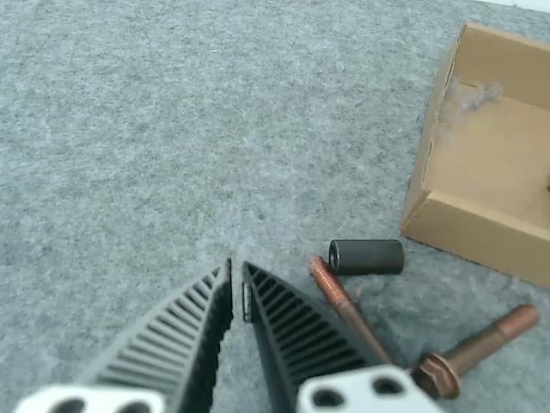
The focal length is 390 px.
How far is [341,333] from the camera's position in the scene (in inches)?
3.62

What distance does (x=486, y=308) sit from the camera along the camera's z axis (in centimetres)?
18.3

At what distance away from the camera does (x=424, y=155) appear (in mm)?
214

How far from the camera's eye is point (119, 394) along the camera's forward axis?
0.071 meters

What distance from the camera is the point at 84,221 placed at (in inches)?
8.16

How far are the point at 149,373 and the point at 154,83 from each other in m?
0.226

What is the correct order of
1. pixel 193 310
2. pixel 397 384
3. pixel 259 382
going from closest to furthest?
pixel 397 384 → pixel 193 310 → pixel 259 382

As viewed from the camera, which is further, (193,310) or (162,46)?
(162,46)

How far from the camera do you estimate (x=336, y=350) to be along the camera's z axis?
8.9 centimetres

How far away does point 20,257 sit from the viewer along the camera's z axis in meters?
0.195

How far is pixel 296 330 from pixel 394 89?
0.721 ft

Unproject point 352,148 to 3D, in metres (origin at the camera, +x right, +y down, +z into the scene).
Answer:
(0.049, -0.038, 0.241)

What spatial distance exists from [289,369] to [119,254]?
0.140 m

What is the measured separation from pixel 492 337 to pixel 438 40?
228 millimetres

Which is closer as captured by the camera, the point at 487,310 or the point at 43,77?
the point at 487,310

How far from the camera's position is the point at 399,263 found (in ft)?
0.619

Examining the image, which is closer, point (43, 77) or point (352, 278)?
point (352, 278)

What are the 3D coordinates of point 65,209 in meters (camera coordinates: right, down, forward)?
(-0.113, 0.000, 0.211)

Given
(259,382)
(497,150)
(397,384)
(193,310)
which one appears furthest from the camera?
(497,150)

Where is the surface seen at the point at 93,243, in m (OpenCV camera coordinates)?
(-0.094, 0.018, 0.201)

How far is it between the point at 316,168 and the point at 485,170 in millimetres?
98

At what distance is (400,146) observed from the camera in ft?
0.799

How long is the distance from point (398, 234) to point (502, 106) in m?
0.125
